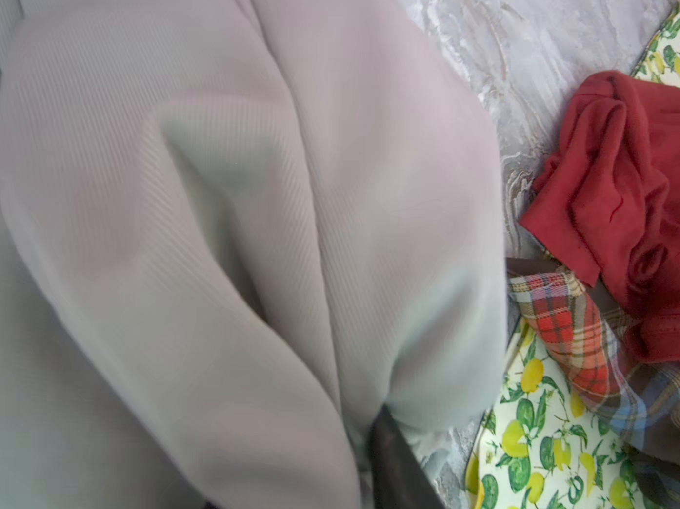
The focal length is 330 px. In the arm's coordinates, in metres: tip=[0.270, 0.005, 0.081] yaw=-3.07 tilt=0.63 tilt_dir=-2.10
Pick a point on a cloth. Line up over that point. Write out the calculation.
Cloth: pixel (664, 207)
Spot straight below the gripper: (264, 354)
Error right in the image: about 0.300 m
Error up in the image: about 0.078 m
Image right, in the arm's axes = (cos(yaw), sin(yaw)) = (cos(-3.07), sin(-3.07)) = (-0.997, -0.072)
Image up, in the arm's axes = (-sin(yaw), cos(yaw)) = (0.072, -0.997)
Move = error right * image right + error up * image up = 0.300 * (-0.997, -0.072) + 0.078 * (0.072, -0.997) = (-0.293, -0.099) m
Target = tip + move = (0.270, 0.005) + (-0.293, -0.099) = (-0.023, -0.094) m
Distance to move = sqrt((-0.293)^2 + (-0.099)^2) = 0.309 m
Lined up before the move (within 0.02 m)? 0.309 >= 0.02, so no
